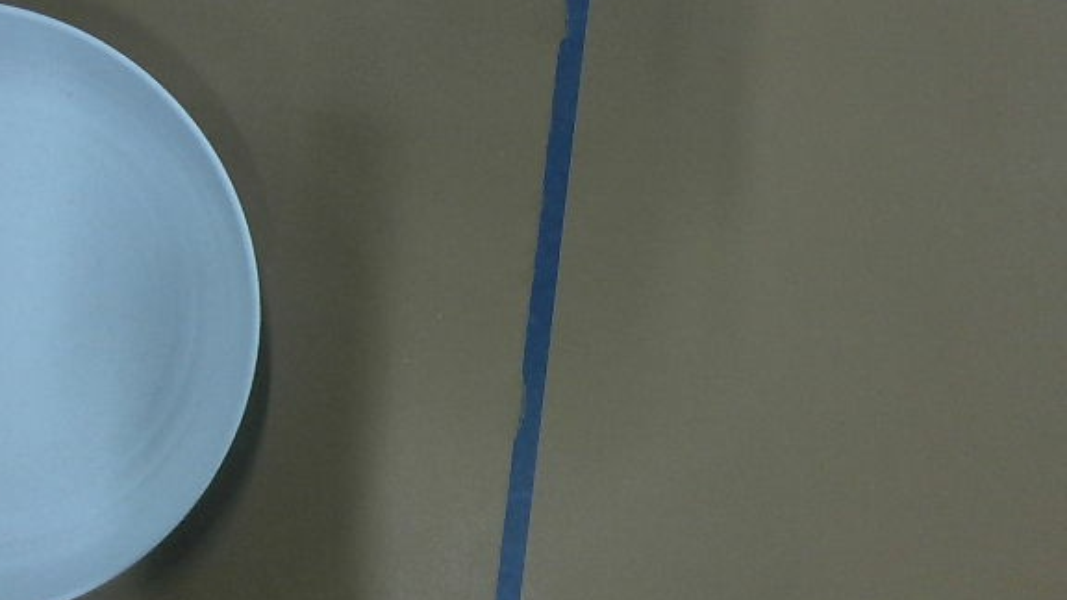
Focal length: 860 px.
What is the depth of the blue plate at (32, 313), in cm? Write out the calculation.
Physical size ≈ 21.3 cm
Edge pixels: (71, 26), (71, 599)
Apparent size = 599 - 26 = 573 px
Depth = focal length × physical size / apparent size = 860 × 21.3 / 573 = 32.0 cm
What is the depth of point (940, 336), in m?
0.34
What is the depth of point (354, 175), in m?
0.34
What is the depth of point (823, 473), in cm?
34.4
